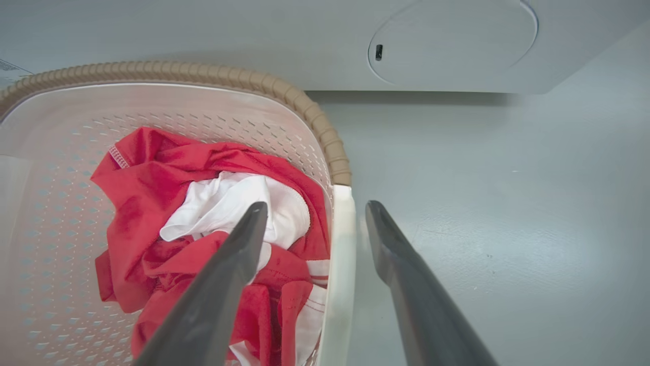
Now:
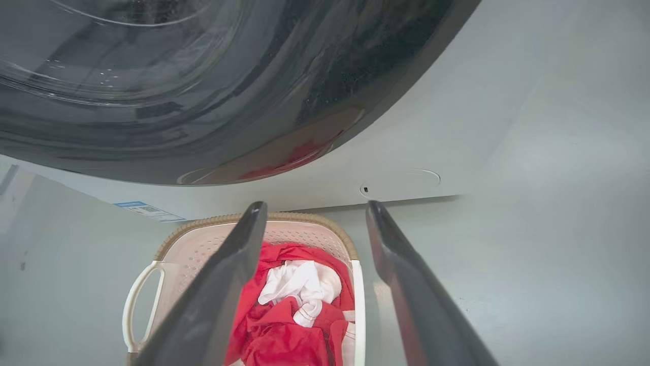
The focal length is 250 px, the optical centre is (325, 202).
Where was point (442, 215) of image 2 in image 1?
[483, 126]
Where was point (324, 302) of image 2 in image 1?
[276, 246]
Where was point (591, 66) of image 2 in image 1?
out of view
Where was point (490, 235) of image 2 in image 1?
[552, 167]
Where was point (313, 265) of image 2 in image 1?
[263, 183]
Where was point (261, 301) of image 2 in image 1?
[166, 235]
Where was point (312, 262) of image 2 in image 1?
[263, 178]
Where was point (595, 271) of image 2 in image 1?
out of view
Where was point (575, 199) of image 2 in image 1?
out of view
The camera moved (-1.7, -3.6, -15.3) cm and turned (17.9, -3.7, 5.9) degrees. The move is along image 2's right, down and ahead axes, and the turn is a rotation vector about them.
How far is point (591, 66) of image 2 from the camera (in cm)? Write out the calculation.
Match in image 1: out of view, so can't triangulate
Depth ~ 43.6 cm
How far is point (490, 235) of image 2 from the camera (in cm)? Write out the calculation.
Match in image 1: (552, 167)
Lens distortion: small
Corrected for the turn = (552, 167) rotated by (-17.9, 3.7, -5.9) degrees = (580, 220)
Disparity in x = 580 - 490 = 90 px
Pixels from centre = 580 - 325 = 255 px
Depth = (focal length * move right - pixels from centre * move ahead) / disparity = (250 * (-1.7) - 255 * (-15.3)) / 90 = (-425 - (-3901.5)) / 90 = 3476.5 / 90 = 38.6 cm
